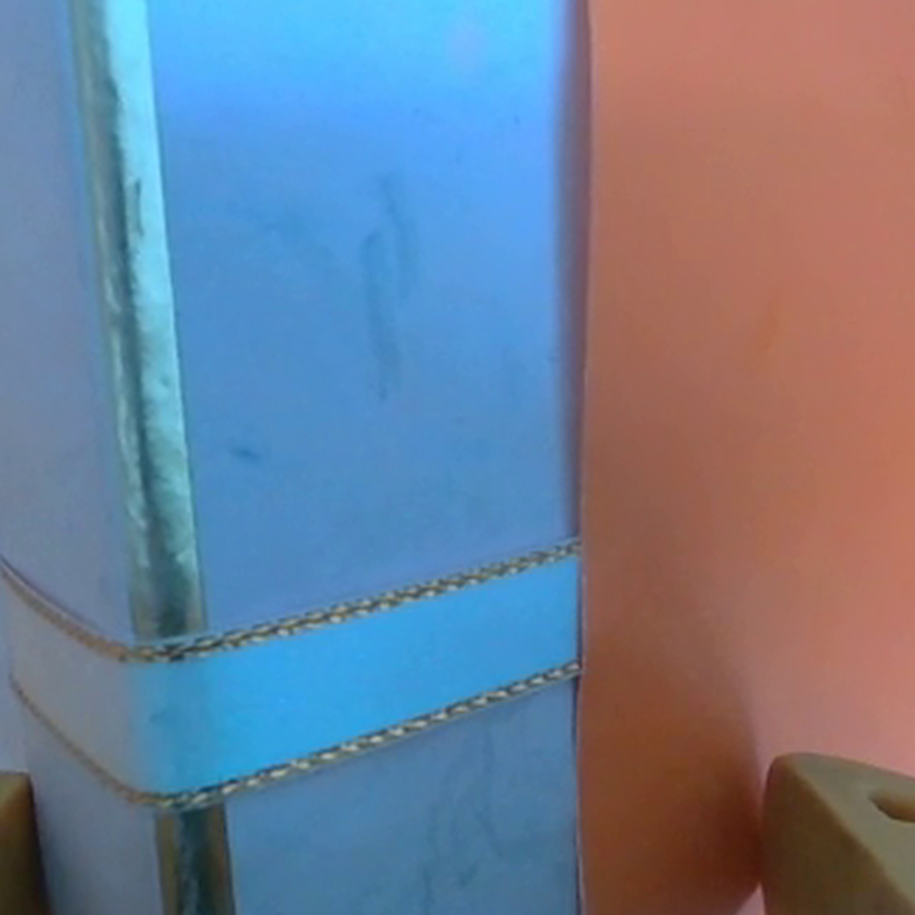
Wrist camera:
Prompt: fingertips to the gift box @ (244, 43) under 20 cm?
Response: Yes.

